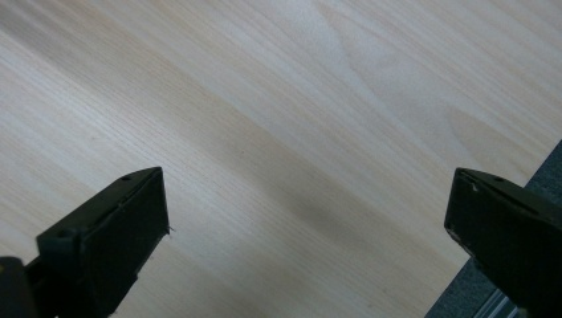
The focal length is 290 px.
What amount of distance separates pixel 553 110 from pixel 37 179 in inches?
11.05

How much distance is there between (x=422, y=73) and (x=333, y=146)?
6.0 cm

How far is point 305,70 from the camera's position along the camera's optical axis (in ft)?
0.500

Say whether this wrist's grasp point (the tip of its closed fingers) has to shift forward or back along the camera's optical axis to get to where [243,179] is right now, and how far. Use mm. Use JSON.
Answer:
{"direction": "forward", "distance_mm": 45}

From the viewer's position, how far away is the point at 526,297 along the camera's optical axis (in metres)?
0.064

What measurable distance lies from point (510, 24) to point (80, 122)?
0.771 ft

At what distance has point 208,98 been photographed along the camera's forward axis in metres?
0.155

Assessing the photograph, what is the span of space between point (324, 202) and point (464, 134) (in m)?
0.083

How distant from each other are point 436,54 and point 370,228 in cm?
9.9

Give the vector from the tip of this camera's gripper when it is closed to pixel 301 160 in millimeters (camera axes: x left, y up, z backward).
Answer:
(-3, 5, -43)

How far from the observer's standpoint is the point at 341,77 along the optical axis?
15.2 centimetres

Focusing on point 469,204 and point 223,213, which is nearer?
point 469,204

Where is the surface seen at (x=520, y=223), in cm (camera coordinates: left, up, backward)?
(-5.4, -1.5, -6.4)

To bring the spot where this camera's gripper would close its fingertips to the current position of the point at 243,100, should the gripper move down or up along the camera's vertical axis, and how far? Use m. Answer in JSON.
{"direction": "up", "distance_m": 0.038}

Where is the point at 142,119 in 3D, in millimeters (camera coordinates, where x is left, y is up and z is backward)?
(75, 21, -156)

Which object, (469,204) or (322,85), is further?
(322,85)

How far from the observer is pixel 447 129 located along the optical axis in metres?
0.153

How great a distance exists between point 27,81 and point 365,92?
0.183 meters

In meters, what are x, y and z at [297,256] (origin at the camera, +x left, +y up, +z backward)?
(-0.009, -0.054, -0.159)

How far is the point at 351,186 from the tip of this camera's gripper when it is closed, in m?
0.053

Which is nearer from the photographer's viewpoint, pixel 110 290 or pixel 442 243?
pixel 110 290

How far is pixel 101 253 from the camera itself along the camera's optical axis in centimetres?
6.0

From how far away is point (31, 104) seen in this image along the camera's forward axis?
156mm

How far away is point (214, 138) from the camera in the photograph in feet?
0.511

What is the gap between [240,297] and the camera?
16.1 centimetres
